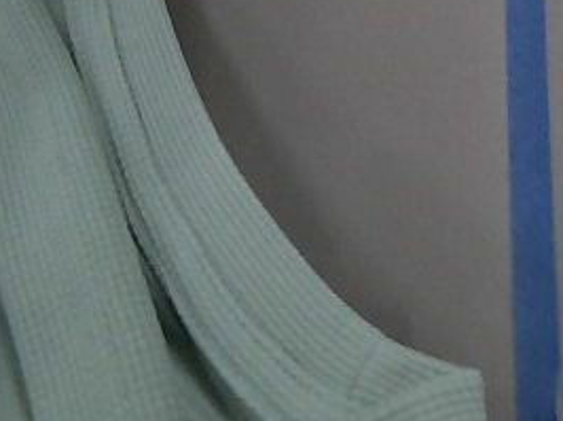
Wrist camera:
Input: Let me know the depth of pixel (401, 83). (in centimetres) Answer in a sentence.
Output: The camera sees pixel (401, 83) at a depth of 24.5 cm.
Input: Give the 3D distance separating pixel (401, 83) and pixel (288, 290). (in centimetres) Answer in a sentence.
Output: The segment joining pixel (401, 83) and pixel (288, 290) has a length of 6.8 cm.
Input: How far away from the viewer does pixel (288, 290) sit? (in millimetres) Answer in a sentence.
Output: Relative to the camera, pixel (288, 290) sits at a depth of 206 mm.
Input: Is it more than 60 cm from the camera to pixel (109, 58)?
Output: no
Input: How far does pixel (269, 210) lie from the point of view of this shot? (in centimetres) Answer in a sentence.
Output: Relative to the camera, pixel (269, 210) sits at a depth of 23.9 cm.
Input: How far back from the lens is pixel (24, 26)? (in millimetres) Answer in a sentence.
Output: From where the picture was taken, pixel (24, 26) is about 243 mm away.
